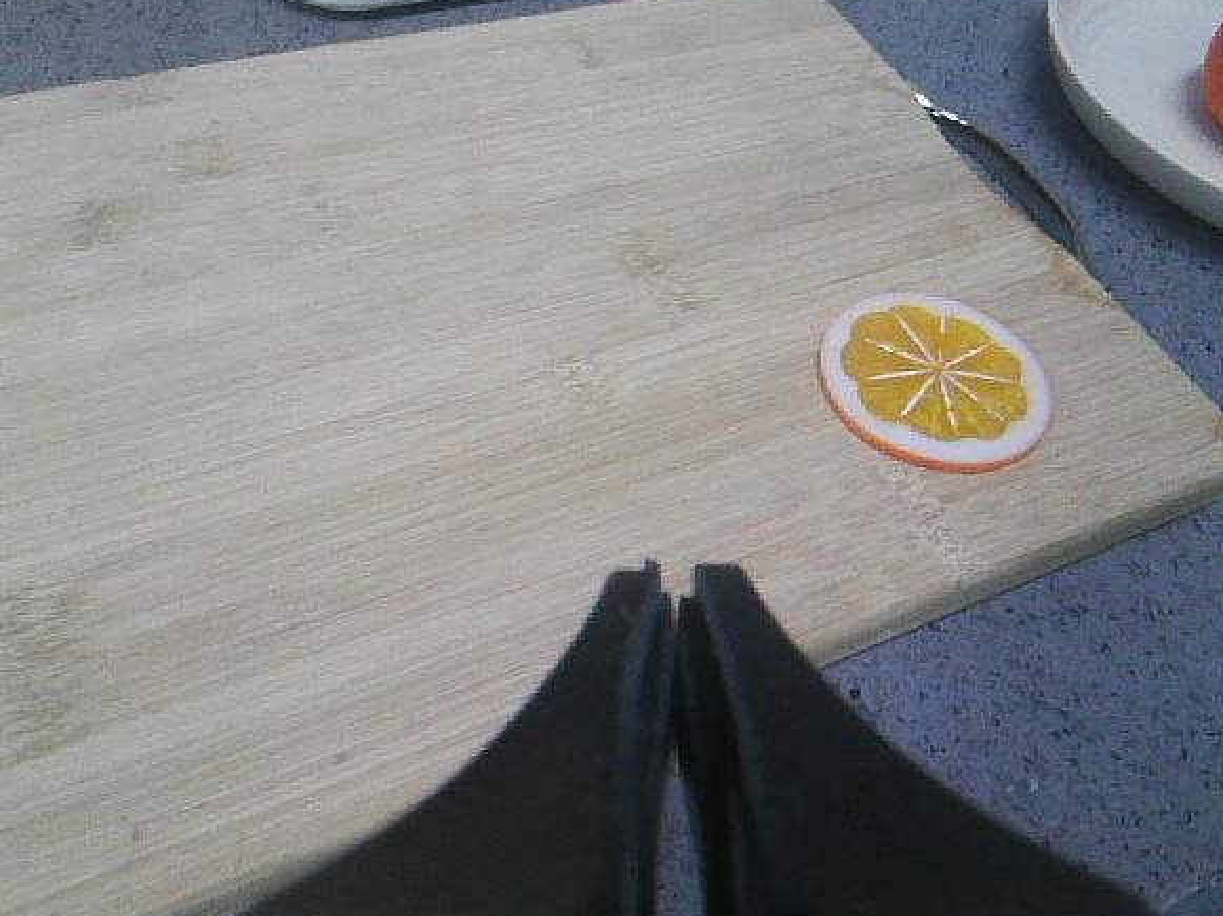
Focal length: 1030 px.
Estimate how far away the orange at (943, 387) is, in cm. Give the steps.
True size: about 5.7 cm
Opposite edges: (831, 331), (1040, 435)
Size in pixels = sqrt((1040 - 831)^2 + (435 - 331)^2) = 233 px
Distance = focal length * true size / size in pixels = 1030 * 5.7 / 233 = 25.2 cm
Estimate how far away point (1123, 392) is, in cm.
26.9
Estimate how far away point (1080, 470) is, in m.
0.252
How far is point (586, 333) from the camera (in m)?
0.265
